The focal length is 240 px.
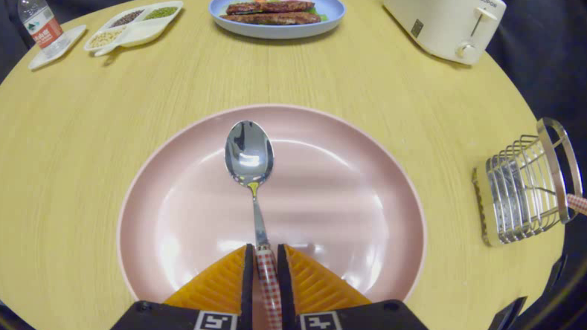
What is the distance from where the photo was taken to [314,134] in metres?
0.187

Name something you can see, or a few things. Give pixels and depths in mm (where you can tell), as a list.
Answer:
- wire cutlery holder (521, 188)
- pink plate (161, 203): 145 mm
- bench (71, 158): 157 mm
- spoon (250, 154): 169 mm

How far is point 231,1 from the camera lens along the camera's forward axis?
0.952 ft

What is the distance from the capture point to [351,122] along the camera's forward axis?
213 mm

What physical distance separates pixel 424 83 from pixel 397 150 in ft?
0.470

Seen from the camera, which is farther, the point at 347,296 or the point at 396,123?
the point at 396,123

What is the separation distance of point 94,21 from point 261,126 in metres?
0.548

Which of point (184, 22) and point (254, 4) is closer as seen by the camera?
point (254, 4)

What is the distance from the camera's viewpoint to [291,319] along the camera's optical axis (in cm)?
7.3

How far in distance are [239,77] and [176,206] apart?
16.0 centimetres

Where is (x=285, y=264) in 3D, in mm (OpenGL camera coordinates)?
(-3, -62, -119)

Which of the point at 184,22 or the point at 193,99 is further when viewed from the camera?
the point at 184,22

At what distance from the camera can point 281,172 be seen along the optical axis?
0.176 metres

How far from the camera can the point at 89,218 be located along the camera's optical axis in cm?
13.6

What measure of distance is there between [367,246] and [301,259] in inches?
2.29

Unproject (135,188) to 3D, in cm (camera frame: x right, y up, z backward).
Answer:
(-10.0, -1.9, -12.8)

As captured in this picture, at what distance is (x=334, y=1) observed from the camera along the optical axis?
0.963ft

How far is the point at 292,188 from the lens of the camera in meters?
0.171
